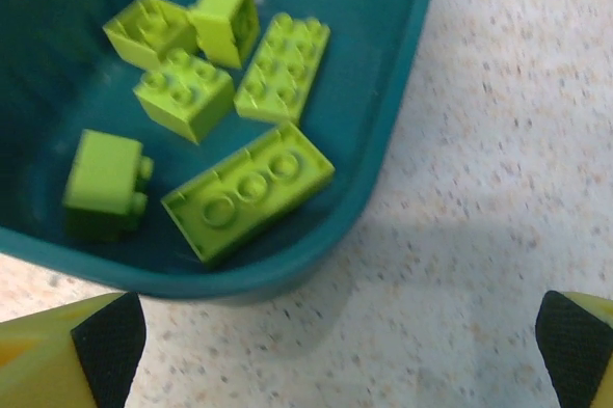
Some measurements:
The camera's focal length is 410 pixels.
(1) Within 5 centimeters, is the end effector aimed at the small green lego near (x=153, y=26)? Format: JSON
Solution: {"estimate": false}
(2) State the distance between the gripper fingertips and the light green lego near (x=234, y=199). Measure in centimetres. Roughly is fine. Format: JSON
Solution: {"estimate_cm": 8}
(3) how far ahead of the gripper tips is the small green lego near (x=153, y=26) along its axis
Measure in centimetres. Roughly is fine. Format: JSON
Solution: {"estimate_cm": 14}
